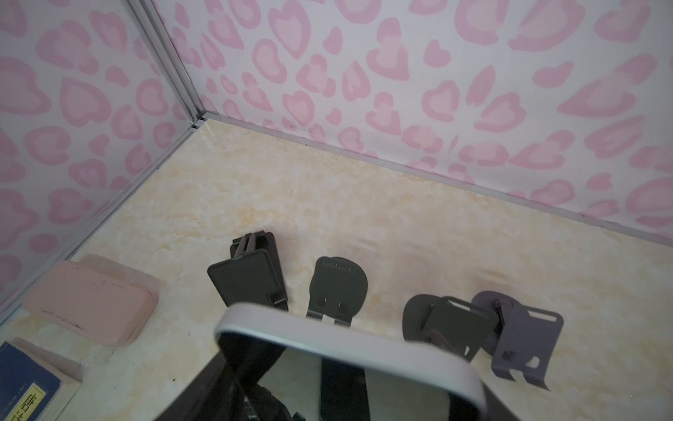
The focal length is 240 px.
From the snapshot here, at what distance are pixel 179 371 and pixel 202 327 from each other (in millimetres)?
50

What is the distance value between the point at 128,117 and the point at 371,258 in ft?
1.812

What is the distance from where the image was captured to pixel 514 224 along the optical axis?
39.9 centimetres

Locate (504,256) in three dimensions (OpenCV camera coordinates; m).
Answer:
(0.266, 0.067, 0.369)

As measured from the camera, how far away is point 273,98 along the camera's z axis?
1.622ft

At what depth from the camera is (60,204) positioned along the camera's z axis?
420 mm

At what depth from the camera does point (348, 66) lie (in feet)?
1.276

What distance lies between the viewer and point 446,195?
0.431m

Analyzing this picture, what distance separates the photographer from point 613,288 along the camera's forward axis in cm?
34.1

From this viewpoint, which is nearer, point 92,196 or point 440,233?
point 440,233

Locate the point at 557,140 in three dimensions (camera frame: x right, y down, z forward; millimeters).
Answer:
(336, -100, 353)

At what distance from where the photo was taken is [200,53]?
1.575 feet

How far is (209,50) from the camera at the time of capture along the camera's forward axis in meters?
0.467

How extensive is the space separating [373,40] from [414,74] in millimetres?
78

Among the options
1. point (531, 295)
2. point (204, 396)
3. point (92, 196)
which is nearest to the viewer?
point (204, 396)

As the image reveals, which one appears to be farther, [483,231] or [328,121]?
[328,121]

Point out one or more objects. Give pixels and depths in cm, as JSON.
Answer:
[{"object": "phone", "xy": [346, 339], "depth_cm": 5.7}]

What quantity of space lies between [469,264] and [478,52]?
0.916 ft
